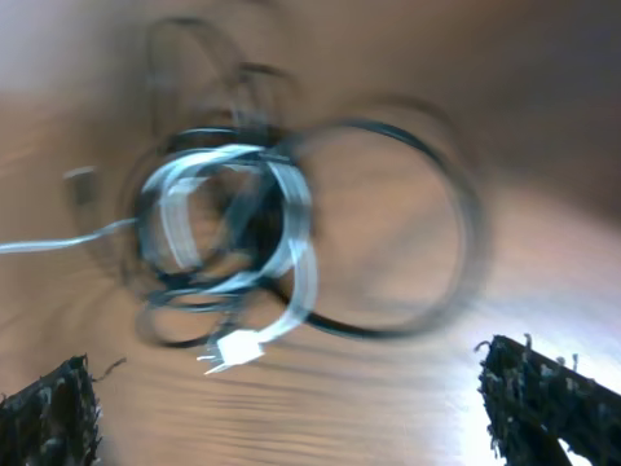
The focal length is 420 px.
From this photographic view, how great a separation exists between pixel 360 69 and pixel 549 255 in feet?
0.39

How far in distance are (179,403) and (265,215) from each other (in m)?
0.17

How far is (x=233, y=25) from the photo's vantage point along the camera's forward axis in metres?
0.26

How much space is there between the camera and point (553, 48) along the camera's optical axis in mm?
164

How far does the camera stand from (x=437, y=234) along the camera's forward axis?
19.3 centimetres

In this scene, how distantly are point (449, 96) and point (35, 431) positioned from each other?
0.607 ft

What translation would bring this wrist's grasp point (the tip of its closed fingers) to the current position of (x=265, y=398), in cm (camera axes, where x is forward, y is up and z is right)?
(16.4, -6.8, -2.0)

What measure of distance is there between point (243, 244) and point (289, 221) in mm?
39

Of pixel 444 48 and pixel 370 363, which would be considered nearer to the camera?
pixel 444 48

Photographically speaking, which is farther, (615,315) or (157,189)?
(157,189)

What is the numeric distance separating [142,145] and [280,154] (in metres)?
0.14

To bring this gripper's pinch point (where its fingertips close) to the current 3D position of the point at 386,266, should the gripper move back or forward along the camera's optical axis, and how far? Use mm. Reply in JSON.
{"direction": "forward", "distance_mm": 113}

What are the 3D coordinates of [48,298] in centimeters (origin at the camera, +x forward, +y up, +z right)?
(44.5, -7.3, -29.3)

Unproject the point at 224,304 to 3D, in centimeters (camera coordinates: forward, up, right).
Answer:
(27.6, -4.8, -5.8)

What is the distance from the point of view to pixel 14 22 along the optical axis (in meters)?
0.47

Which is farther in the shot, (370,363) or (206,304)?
(206,304)

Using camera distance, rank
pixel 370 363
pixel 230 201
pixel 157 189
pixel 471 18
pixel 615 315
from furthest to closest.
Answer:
pixel 157 189 > pixel 230 201 > pixel 370 363 > pixel 471 18 > pixel 615 315

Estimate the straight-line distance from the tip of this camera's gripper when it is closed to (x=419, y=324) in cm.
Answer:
12.0

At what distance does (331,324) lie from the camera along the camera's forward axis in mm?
228

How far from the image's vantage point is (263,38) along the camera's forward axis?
24.5 centimetres

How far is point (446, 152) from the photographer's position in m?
0.19

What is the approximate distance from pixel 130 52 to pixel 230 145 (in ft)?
0.48

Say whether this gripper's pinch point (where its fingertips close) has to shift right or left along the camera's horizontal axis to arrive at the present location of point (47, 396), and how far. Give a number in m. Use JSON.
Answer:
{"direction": "left", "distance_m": 0.041}

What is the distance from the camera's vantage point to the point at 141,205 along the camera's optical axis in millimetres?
328

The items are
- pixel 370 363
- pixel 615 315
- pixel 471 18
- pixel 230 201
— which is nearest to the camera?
pixel 615 315

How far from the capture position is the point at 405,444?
0.677 feet

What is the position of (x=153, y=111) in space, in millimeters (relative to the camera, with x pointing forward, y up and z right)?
(312, 93, -121)
